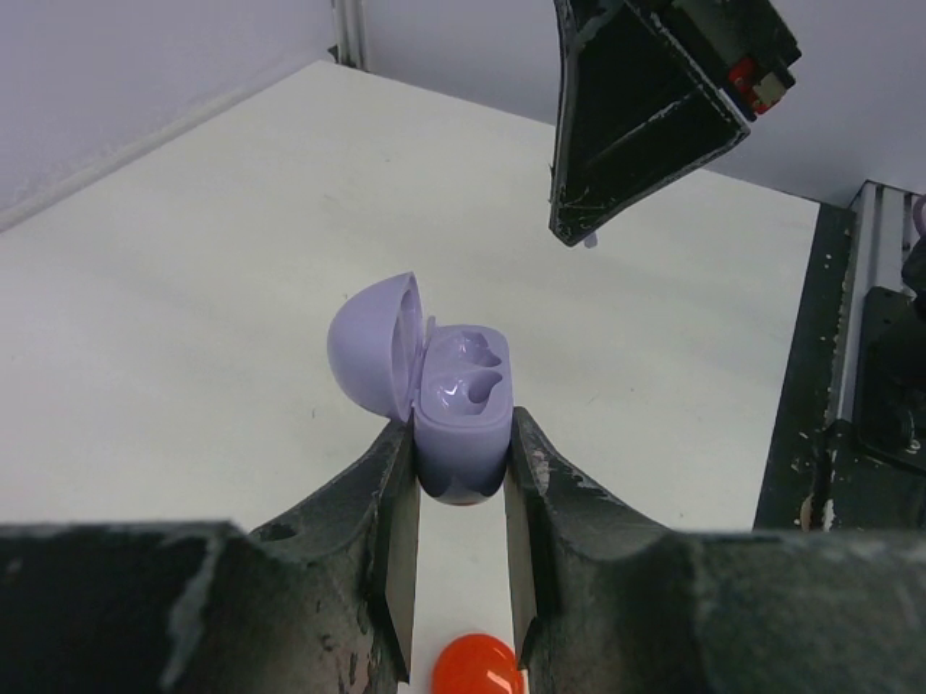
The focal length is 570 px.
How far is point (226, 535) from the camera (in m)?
0.036
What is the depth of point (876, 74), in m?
0.585
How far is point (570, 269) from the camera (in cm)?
53.3
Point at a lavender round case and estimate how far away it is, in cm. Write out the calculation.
Location: (444, 376)
Edge pixels: (364, 291), (504, 462)
Size in pixels = √((504 - 364)² + (462 - 291)²) = 221 px
Physical size ≈ 4.6 cm
Distance from the camera = focal length · physical size / size in pixels = 570 · 4.6 / 221 = 11.9 cm
